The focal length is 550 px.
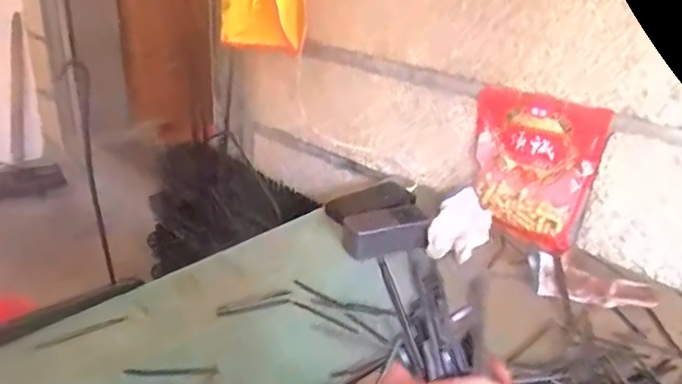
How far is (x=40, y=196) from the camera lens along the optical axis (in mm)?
2250

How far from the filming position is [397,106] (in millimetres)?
1107

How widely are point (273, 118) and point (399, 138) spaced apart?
35.9 cm

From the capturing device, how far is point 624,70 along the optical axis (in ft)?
2.613

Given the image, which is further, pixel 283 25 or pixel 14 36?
pixel 14 36

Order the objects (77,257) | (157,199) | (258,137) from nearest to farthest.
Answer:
1. (258,137)
2. (157,199)
3. (77,257)

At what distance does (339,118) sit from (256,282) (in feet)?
1.913

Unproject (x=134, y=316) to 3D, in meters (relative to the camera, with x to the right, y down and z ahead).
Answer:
(-0.248, 0.149, 0.658)

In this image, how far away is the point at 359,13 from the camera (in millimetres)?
1110

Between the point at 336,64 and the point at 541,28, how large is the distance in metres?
0.437

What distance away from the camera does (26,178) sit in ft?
7.403

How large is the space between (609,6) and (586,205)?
29.8 centimetres

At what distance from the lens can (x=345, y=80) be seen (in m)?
1.157

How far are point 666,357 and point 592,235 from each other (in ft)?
0.819

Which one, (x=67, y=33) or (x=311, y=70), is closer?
(x=311, y=70)

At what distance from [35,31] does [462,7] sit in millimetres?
1977

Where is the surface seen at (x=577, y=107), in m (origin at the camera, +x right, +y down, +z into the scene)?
(0.366, -0.131, 0.848)

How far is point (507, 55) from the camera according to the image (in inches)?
34.40

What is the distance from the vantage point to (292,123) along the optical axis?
129.9 centimetres

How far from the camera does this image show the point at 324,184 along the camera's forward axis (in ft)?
4.217

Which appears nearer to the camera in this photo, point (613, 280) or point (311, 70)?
point (613, 280)

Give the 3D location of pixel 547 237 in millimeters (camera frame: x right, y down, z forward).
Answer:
(327, 71, 869)

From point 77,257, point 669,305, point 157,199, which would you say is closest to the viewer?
point 669,305
